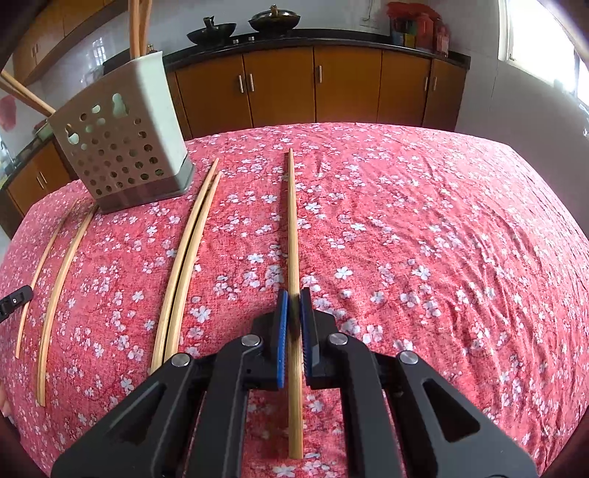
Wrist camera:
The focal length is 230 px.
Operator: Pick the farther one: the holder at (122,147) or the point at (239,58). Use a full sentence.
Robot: Seen from the camera, of the holder at (122,147) and the point at (239,58) the further one is the point at (239,58).
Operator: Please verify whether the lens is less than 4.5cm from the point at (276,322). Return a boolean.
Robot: False
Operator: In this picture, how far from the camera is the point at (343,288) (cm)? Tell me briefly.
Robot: The point at (343,288) sits 13.2cm from the camera.
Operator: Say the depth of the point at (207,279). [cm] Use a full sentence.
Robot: Relative to the camera, the point at (207,279) sits at a depth of 14.2cm.
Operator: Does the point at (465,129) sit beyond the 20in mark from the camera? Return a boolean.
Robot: True
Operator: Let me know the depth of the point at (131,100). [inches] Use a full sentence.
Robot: Looking through the camera, the point at (131,100) is about 4.7in away.
